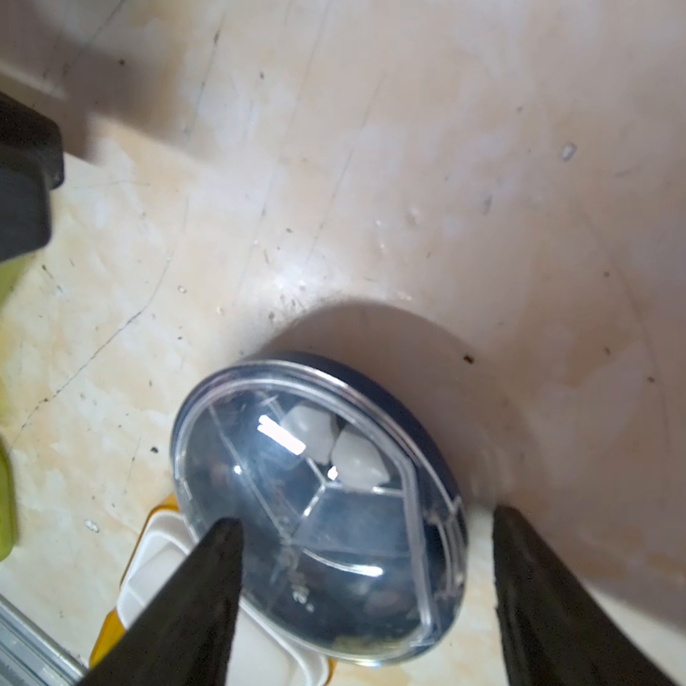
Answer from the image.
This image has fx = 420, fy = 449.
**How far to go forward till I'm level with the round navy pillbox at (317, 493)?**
In the pointing direction, the distance still to close between the jaws and the round navy pillbox at (317, 493) is 0.8 cm.

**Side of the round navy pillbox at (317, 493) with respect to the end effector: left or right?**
The round navy pillbox at (317, 493) is positioned to the gripper's left.

